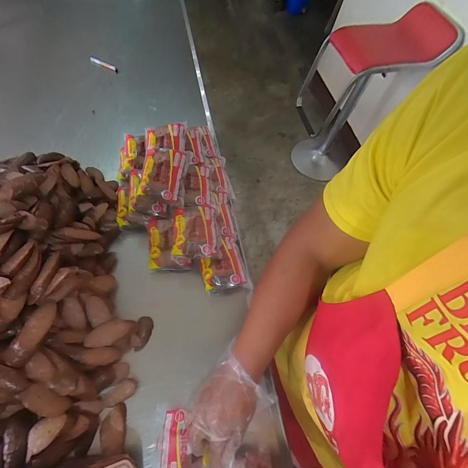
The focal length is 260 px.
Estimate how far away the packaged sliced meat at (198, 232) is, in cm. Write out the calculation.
Opposite edges: (195, 205), (195, 258)
True size ≈ 12.4 cm
Size in pixels = 258 - 205 = 53 px
Depth = focal length · true size / size in pixels = 260 · 12.4 / 53 = 60.8 cm
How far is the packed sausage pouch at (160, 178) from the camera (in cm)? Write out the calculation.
Opposite edges: (168, 149), (156, 197)
True size ≈ 11.9 cm
Size in pixels = √((168 - 156)² + (197 - 149)²) = 49 px
Depth = focal length · true size / size in pixels = 260 · 11.9 / 49 = 63.1 cm
